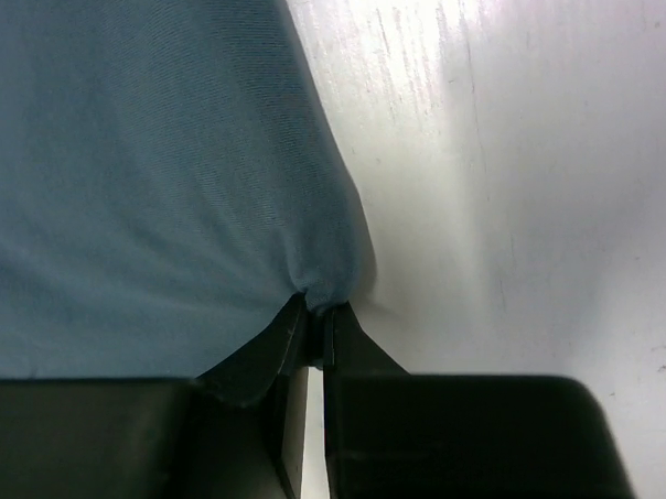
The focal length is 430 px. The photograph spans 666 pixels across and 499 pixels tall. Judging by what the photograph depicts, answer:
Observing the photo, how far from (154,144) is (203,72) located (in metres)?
0.032

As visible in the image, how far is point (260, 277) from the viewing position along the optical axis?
147 millimetres

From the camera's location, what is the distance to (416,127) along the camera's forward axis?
0.119 m

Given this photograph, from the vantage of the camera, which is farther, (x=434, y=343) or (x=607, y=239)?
(x=434, y=343)

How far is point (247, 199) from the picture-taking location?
0.138 metres

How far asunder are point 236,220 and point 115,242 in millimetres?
58

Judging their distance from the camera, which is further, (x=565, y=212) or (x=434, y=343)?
(x=434, y=343)

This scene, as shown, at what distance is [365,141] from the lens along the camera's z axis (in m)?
0.124

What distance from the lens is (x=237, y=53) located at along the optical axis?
121mm

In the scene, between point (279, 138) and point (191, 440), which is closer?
point (191, 440)

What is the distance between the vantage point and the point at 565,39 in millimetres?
101

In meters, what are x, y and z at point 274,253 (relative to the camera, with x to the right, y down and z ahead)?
(-0.020, 0.001, 0.141)

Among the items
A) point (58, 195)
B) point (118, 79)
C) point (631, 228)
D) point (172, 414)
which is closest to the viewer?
point (172, 414)

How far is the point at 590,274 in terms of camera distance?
12.0 cm

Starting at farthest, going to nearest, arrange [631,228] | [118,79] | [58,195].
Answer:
[58,195], [118,79], [631,228]

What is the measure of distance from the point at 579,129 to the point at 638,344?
0.217 feet

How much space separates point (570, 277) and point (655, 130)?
0.043m

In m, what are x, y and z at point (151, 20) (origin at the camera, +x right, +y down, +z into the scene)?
(-0.053, -0.066, 0.124)

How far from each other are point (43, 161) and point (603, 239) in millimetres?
193

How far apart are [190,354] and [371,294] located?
0.086 m

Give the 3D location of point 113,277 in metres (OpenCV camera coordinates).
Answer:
(-0.089, 0.011, 0.173)

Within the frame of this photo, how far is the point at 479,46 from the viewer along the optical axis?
107 mm

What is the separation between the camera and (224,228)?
14.5 centimetres
